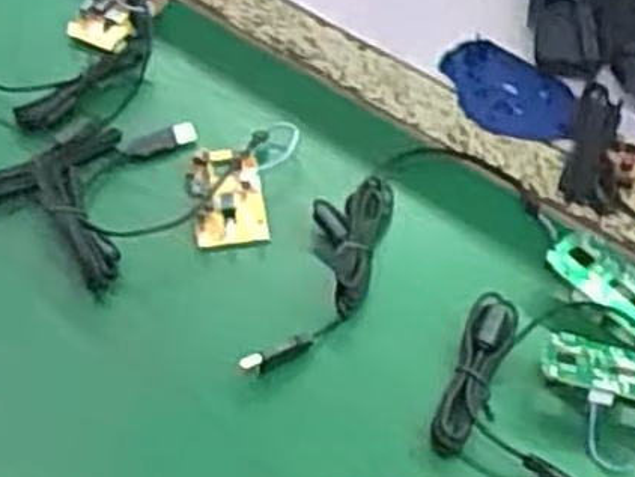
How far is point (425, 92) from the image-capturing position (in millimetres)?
765

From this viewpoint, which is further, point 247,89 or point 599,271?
point 247,89

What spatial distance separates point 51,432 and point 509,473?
0.263 m

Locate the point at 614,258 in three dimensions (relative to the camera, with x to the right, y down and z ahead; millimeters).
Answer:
(177, 12, 647)

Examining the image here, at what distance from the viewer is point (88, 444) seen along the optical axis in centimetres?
61.9

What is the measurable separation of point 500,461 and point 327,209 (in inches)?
7.80

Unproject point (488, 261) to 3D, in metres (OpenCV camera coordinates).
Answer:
(0.104, 0.014, 0.660)

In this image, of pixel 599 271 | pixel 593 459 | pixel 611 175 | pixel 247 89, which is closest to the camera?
pixel 593 459

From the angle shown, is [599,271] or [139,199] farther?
[139,199]

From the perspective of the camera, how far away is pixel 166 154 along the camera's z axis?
0.729 meters

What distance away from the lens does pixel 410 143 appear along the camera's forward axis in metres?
0.739

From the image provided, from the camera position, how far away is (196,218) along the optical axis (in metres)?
0.690

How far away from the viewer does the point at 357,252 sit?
0.649m

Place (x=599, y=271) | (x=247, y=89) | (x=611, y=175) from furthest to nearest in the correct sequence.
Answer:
(x=247, y=89), (x=611, y=175), (x=599, y=271)

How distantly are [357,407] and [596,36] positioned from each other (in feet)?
1.129

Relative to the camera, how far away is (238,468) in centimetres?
60.1

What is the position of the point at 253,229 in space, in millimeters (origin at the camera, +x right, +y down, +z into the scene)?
(-41, -6, 688)

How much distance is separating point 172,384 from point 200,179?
0.150 metres

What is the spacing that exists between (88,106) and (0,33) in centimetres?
12.7

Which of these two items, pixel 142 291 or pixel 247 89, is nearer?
pixel 142 291

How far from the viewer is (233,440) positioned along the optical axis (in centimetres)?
60.9

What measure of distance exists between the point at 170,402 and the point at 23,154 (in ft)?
0.710

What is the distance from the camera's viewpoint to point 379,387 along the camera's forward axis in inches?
24.14
